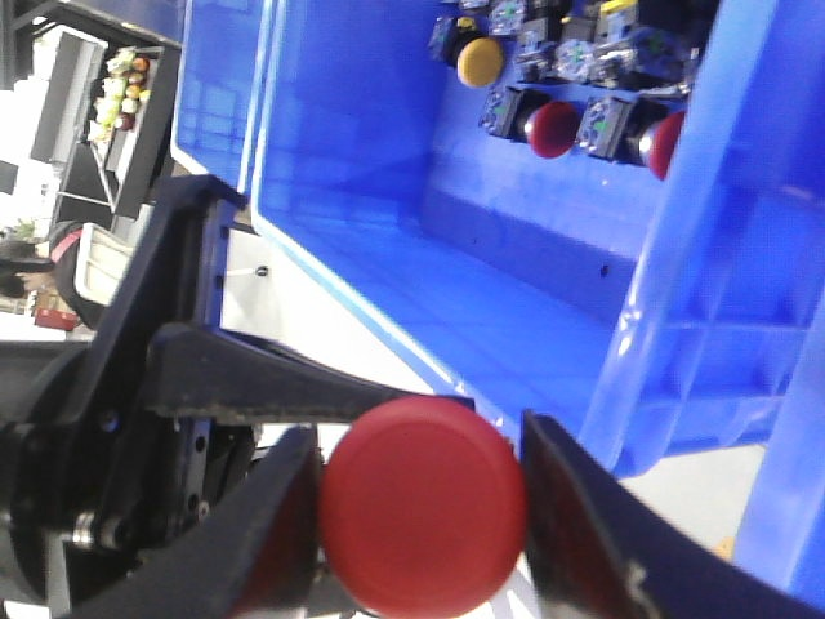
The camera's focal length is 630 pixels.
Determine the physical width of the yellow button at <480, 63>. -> Roughly 35 mm
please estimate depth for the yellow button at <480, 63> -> Roughly 485 mm
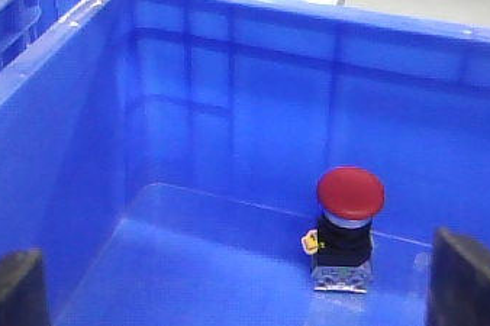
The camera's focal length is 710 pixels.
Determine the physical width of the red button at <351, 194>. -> Roughly 36 mm
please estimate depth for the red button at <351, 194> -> Roughly 388 mm
